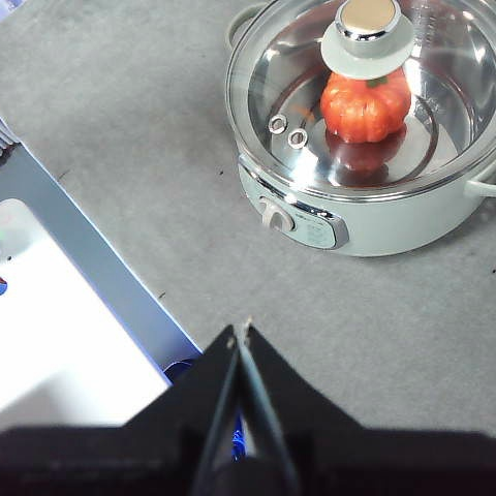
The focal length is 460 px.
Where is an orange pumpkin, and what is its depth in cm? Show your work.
Position in the image: (363, 111)
Edge pixels: (321, 109), (409, 104)
Span in the image = √((409 - 321)² + (109 - 104)²) = 88 px
Actual span ≈ 7.8 cm
Distance = focal length · actual span / span in the image = 460 · 7.8 / 88 = 40.8 cm
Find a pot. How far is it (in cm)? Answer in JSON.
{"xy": [321, 190], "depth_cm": 35.6}
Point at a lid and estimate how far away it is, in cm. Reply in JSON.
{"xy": [464, 51], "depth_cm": 41.0}
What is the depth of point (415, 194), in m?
0.342
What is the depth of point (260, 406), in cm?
9.2
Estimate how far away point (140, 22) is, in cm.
67.3
